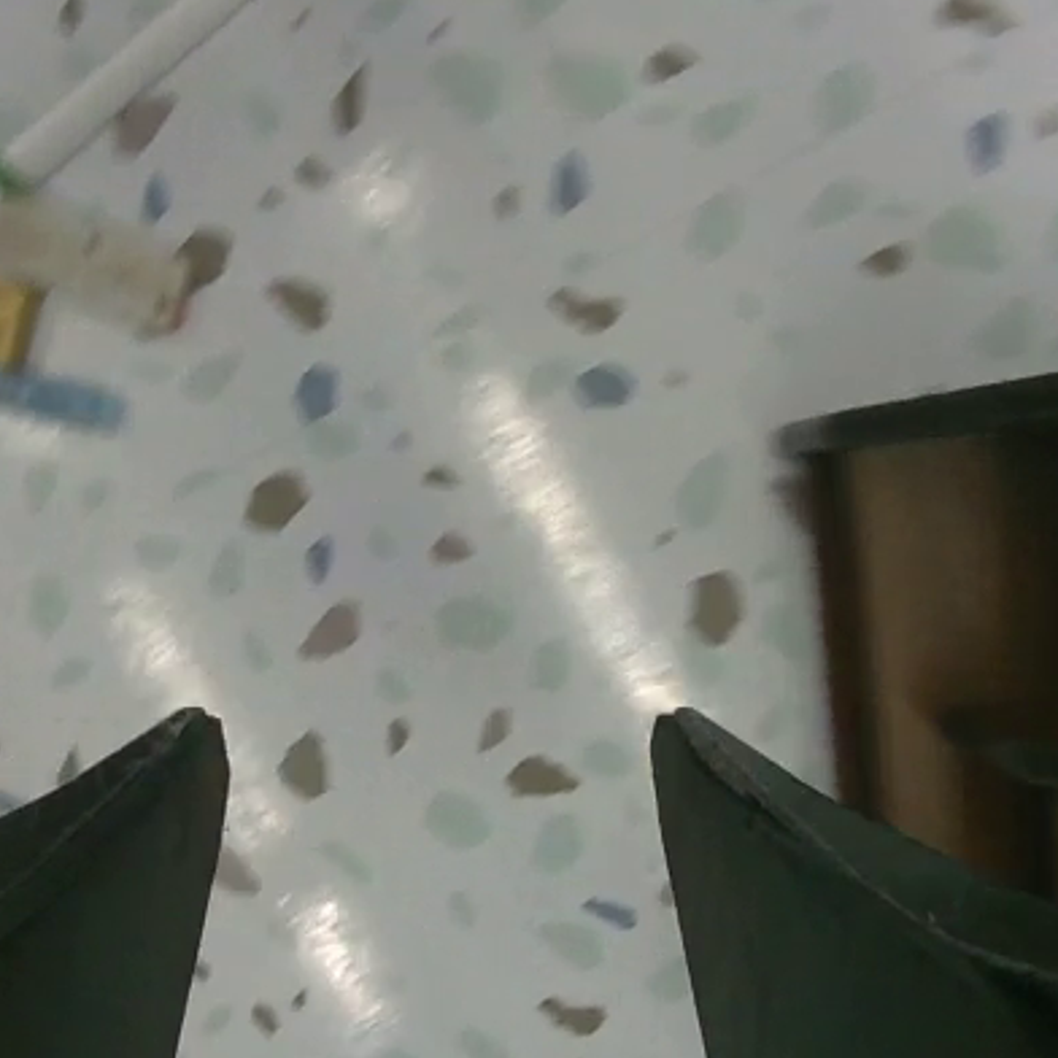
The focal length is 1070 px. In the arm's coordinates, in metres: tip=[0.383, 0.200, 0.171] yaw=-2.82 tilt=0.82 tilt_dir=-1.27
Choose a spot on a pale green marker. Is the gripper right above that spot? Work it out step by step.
Pale green marker: at (36, 163)
Going straight down, the gripper lands at: (432, 637)
Error right in the picture: about -0.111 m
Error up in the picture: about 0.135 m
Picture right, in the arm's axes = (cos(yaw), sin(yaw)) = (cos(-2.82), sin(-2.82)) = (-0.949, -0.316)
Picture up, in the arm's axes = (-sin(yaw), cos(yaw)) = (0.316, -0.949)
Move = error right * picture right + error up * picture up = -0.111 * (-0.949, -0.316) + 0.135 * (0.316, -0.949) = (0.148, -0.093) m
Target = tip + move = (0.383, 0.200) + (0.148, -0.093) = (0.531, 0.107) m
Length of the move = sqrt(0.148^2 + (-0.093)^2) = 0.175 m
Lined up (within 0.02 m)? 0.175 >= 0.02, so no
